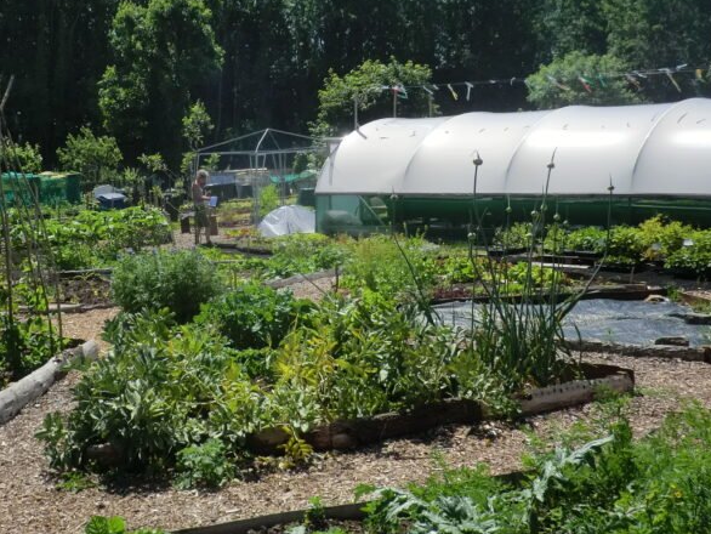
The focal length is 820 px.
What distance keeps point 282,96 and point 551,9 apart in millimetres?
19129

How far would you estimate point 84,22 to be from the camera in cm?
3775

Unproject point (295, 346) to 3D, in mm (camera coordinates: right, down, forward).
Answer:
(-409, 533, 5495)

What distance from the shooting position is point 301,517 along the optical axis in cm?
370

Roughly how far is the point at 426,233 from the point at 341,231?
165cm

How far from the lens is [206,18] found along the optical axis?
1240 inches

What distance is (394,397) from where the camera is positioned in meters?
5.28

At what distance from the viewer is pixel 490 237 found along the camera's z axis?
15.2 metres

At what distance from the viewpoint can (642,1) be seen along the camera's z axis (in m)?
45.9

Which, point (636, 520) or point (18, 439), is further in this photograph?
point (18, 439)

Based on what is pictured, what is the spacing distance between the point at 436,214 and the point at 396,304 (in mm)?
10378

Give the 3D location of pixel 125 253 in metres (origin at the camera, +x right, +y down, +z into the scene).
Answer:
(-3.03, -0.18, 10.54)

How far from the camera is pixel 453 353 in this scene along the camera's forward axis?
18.7 feet

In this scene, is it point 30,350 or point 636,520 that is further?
point 30,350

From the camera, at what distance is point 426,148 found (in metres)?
16.6

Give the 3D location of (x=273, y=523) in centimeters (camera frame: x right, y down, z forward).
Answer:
(-37, 115, 369)

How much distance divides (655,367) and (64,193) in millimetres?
18142

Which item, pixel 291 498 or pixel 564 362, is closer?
pixel 291 498

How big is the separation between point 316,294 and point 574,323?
122 inches

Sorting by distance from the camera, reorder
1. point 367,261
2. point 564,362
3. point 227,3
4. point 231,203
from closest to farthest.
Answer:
point 564,362 < point 367,261 < point 231,203 < point 227,3

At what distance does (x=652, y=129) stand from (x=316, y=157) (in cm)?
1118

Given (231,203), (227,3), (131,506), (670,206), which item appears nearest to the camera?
(131,506)

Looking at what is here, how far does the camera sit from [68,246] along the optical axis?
11354mm
